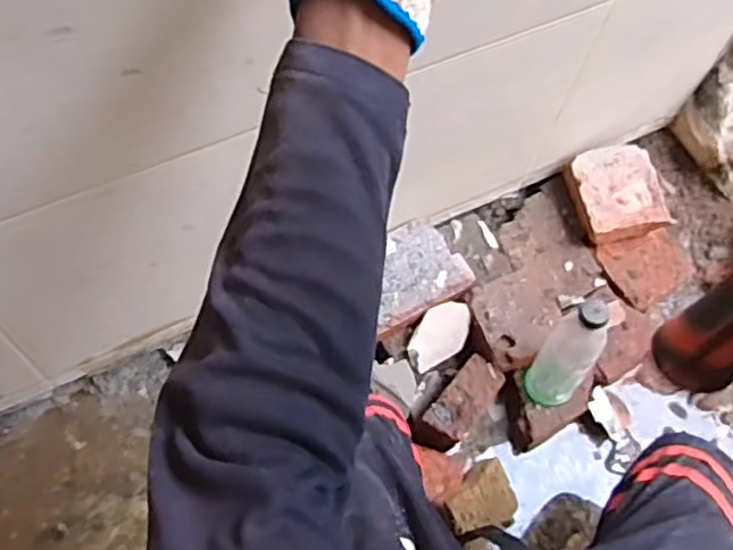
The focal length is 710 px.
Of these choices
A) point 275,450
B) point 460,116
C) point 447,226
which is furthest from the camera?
point 447,226

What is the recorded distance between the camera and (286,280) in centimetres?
30.4

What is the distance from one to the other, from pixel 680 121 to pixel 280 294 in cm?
91.3

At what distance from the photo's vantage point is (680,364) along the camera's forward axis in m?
0.325

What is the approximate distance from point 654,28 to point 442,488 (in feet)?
1.855

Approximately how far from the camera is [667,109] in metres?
1.013

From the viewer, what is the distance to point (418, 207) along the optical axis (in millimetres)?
893

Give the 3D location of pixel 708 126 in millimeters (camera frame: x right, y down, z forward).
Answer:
(471, -202, 1018)

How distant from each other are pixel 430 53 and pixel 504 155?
259 mm

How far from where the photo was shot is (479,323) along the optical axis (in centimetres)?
86.5

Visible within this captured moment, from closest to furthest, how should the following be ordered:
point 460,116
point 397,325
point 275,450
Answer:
point 275,450, point 460,116, point 397,325

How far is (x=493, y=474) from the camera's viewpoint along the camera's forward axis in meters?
0.812

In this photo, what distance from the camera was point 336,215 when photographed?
0.313 m

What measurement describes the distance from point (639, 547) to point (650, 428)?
31.3 cm

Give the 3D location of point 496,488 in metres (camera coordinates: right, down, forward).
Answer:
(0.146, 0.243, 0.808)

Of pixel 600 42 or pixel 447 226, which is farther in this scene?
pixel 447 226

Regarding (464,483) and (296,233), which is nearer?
(296,233)

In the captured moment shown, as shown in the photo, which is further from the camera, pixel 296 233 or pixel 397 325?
pixel 397 325

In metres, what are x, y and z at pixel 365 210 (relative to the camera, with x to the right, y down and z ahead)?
(-0.001, -0.028, 0.322)

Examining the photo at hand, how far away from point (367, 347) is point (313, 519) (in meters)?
0.085

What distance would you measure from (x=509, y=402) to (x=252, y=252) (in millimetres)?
641

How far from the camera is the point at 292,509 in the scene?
0.882ft

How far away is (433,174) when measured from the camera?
2.770 feet
